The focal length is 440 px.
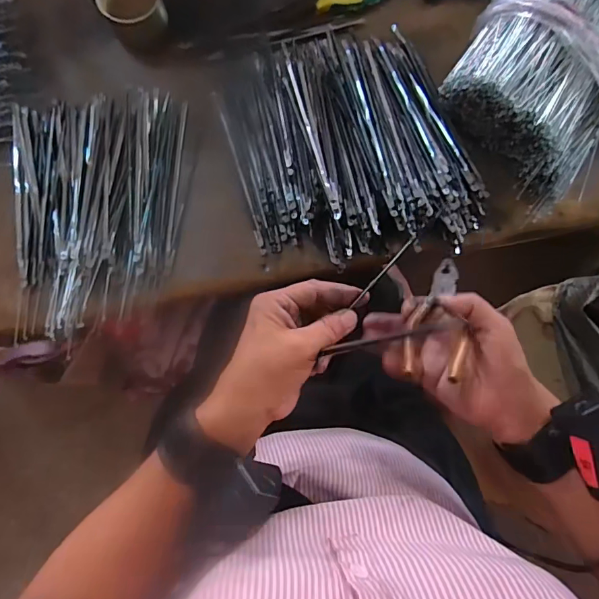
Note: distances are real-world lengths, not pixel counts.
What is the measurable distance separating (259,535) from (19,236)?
15.01 inches

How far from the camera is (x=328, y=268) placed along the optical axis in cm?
46.7

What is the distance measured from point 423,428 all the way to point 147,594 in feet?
0.988

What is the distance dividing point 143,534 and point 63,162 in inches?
14.56

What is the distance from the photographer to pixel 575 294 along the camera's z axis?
548mm

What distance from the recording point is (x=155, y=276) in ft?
1.537

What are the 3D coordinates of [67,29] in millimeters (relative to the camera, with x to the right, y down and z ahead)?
(-261, -308, 524)

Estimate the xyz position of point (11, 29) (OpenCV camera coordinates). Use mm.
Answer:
(-308, -292, 502)

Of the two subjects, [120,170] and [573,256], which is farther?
[573,256]

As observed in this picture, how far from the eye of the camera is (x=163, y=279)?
1.549ft

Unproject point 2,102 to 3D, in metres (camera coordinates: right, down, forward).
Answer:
(-0.312, -0.209, 0.493)

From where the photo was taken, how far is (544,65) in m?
0.415

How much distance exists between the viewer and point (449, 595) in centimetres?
23.7

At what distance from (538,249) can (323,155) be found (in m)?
0.979

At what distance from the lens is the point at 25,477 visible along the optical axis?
1081 millimetres

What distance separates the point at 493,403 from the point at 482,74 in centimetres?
30.8

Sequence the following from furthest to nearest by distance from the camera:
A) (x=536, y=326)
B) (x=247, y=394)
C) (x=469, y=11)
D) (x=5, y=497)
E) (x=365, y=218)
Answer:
1. (x=5, y=497)
2. (x=536, y=326)
3. (x=469, y=11)
4. (x=365, y=218)
5. (x=247, y=394)

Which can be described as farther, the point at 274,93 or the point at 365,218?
the point at 274,93

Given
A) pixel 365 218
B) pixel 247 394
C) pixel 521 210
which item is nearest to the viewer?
pixel 247 394

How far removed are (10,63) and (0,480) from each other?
960 mm

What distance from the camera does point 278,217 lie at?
1.519 feet

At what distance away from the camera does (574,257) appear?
1112 millimetres

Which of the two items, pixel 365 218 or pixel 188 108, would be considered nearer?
pixel 365 218
